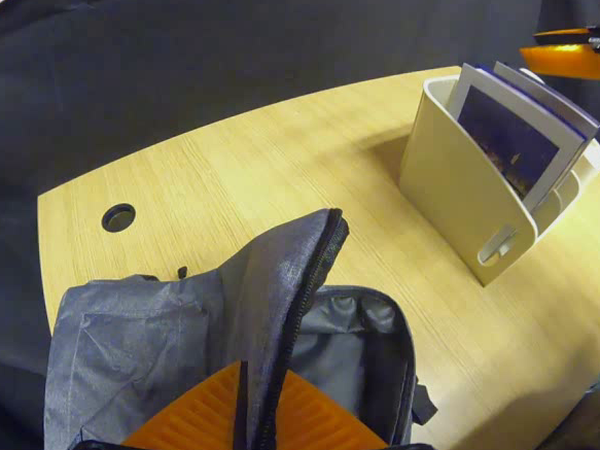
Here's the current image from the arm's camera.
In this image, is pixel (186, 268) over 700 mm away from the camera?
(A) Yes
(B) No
(B) No
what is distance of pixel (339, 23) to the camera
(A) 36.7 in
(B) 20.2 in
(B) 20.2 in
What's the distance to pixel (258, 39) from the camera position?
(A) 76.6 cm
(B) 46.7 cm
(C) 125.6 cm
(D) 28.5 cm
(B) 46.7 cm
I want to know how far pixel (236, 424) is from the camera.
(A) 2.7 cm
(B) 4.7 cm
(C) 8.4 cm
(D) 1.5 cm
(C) 8.4 cm
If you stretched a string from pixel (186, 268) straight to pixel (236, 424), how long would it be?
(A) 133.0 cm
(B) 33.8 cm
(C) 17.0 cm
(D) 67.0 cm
(B) 33.8 cm
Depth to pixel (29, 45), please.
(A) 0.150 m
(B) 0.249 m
(B) 0.249 m
